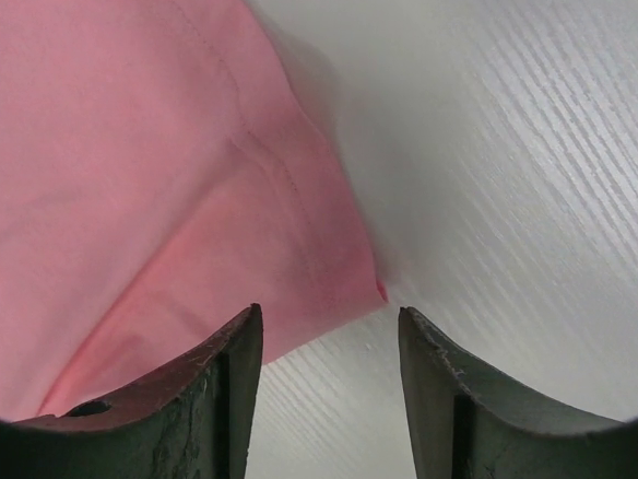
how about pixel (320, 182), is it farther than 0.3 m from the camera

No

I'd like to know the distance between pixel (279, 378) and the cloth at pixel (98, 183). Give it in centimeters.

9.9 cm

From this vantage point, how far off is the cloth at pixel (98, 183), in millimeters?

178 mm

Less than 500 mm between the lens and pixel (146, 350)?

Yes

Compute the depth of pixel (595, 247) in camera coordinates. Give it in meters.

0.139 m

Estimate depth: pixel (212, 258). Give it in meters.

0.174 m

